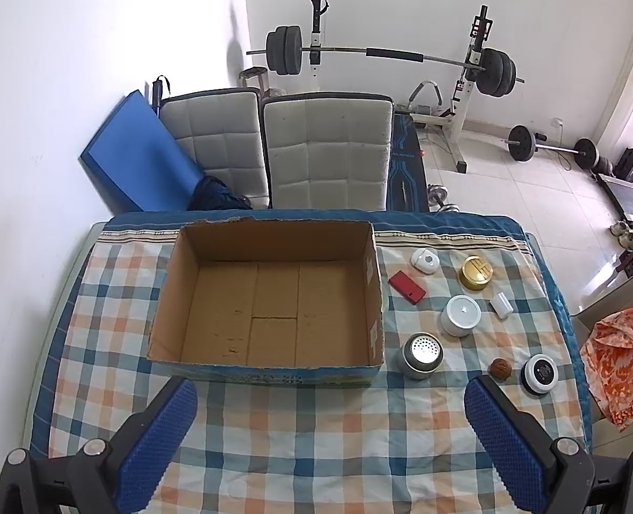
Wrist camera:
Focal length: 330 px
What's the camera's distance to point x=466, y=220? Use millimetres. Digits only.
649

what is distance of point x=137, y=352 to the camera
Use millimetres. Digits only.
491

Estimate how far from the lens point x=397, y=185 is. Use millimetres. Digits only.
1613

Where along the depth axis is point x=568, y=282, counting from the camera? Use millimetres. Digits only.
1368

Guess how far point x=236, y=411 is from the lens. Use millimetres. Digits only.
439

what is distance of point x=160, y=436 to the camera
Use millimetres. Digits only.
83

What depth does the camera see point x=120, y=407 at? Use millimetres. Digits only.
428

